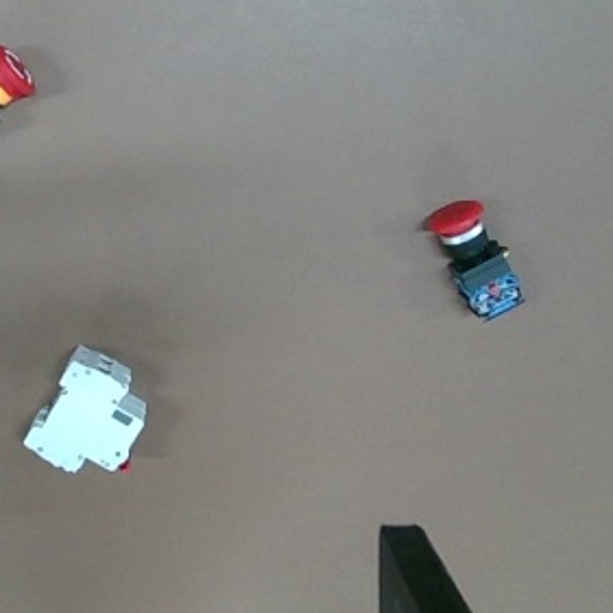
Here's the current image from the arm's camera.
> For the white breaker to end up at the red-capped switch, does it shift right or left?
(A) left (B) right
B
> The white breaker narrower than 4 cm?
(A) No (B) Yes
A
> To bring the white breaker over to the red-capped switch, does the robot need to move it down or up in the image?
(A) down (B) up
B
